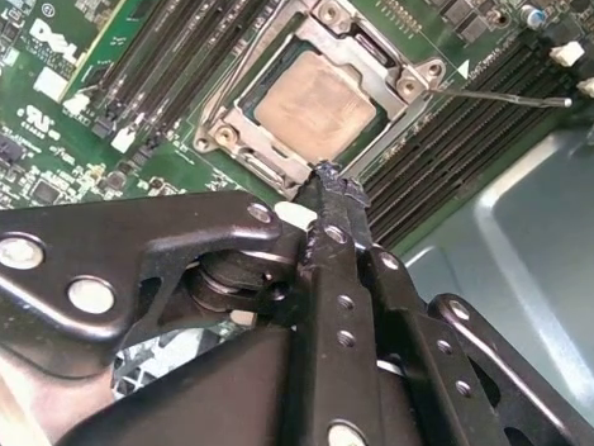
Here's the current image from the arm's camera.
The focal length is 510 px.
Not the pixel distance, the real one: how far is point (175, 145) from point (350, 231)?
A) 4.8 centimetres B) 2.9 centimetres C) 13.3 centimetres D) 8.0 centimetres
C) 13.3 centimetres
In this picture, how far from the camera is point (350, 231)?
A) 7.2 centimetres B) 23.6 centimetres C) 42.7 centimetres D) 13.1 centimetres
D) 13.1 centimetres
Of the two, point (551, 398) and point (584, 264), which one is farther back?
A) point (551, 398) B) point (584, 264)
B) point (584, 264)
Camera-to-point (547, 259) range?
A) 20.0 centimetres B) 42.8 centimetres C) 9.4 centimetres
A) 20.0 centimetres
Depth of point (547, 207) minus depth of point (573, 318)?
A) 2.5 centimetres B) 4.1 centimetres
B) 4.1 centimetres
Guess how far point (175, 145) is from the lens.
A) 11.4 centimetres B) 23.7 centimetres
B) 23.7 centimetres
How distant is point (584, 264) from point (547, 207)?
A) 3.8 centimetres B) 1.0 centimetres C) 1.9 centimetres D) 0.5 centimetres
A) 3.8 centimetres
